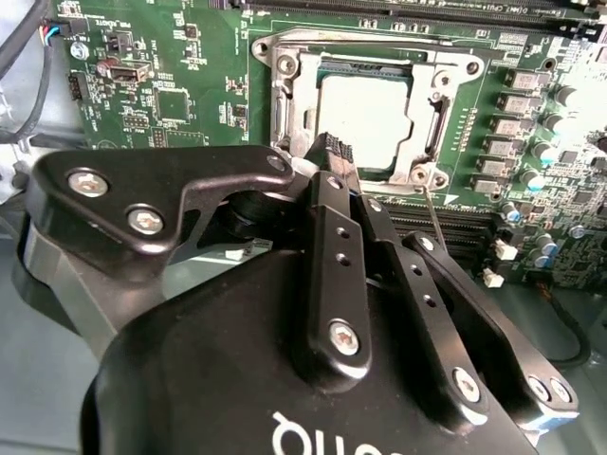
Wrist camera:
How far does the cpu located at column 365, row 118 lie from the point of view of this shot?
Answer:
17.7 cm.
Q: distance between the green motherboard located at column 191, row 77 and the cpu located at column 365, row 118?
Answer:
8.7 cm.
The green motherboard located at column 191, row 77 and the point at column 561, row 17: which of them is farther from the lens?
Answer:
The green motherboard located at column 191, row 77.
